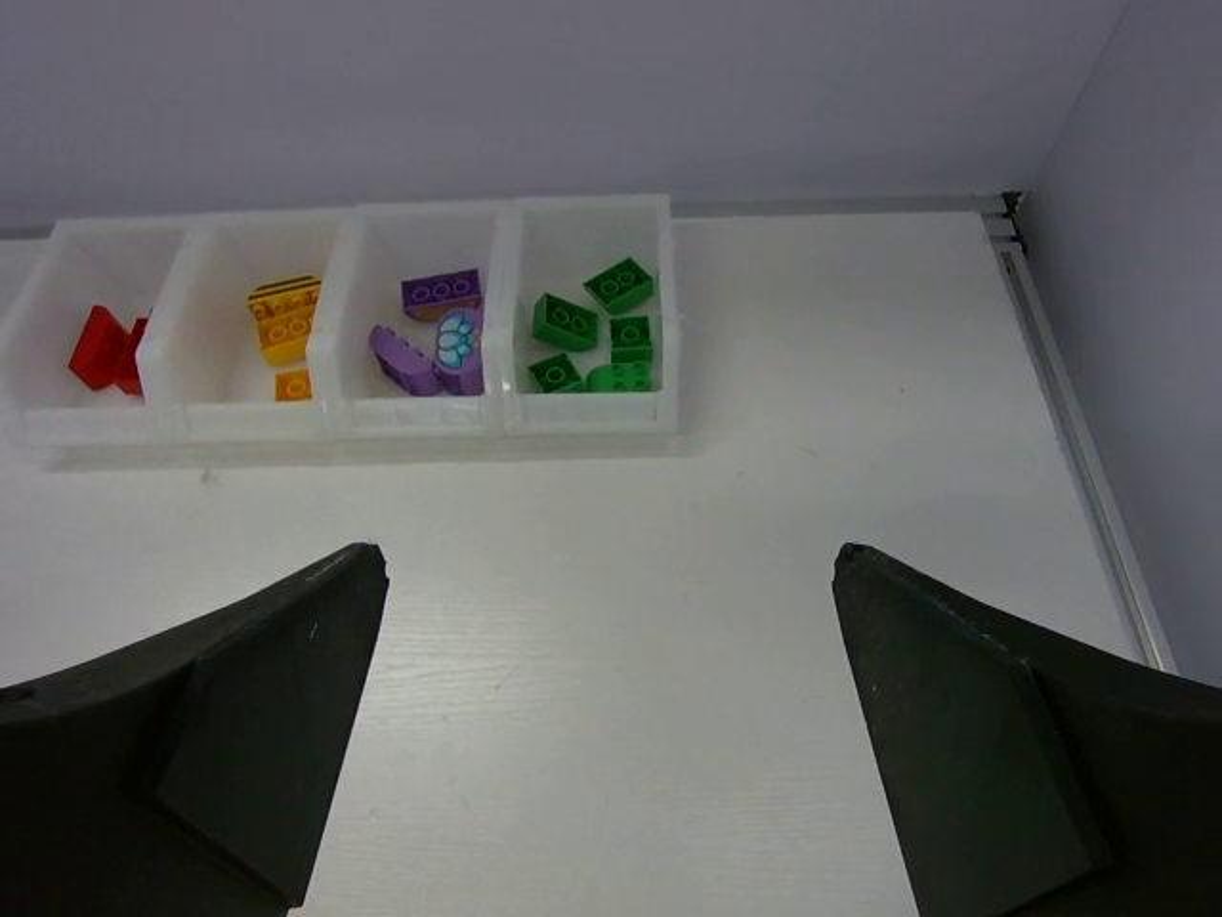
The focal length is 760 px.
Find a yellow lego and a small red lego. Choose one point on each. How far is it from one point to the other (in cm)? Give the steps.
Yellow lego: pixel (291, 383), depth ≈ 55.7 cm
Small red lego: pixel (100, 348), depth ≈ 57.6 cm
Difference in the image plane ≈ 16.0 cm
Depth difference = 57.6 − 55.7 = 1.9 cm
Straight-line distance = √(difference in the image plane² + depth difference²) = √(16.0² + 1.9²) = 16.1 cm
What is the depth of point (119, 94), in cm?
58.9
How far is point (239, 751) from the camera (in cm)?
9.4
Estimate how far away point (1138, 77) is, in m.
0.510
